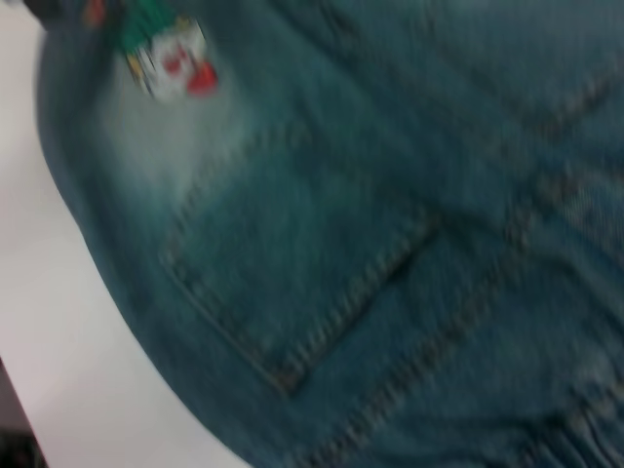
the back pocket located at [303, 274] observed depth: 0.308 metres
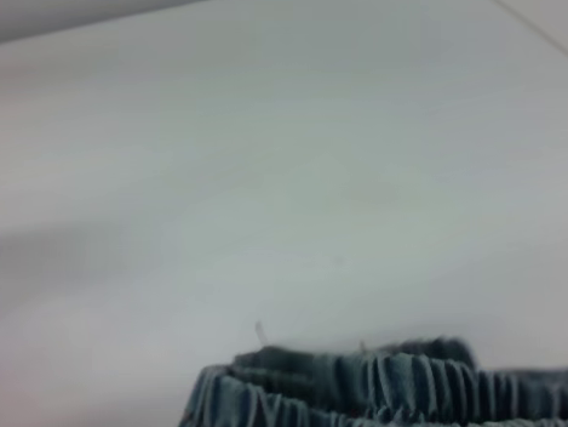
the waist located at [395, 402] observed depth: 0.309 metres
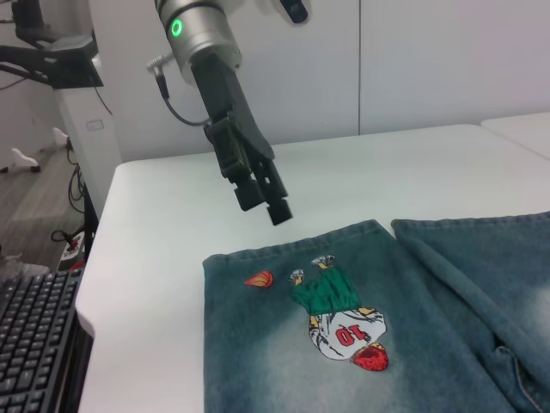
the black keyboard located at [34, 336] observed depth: 0.675 metres
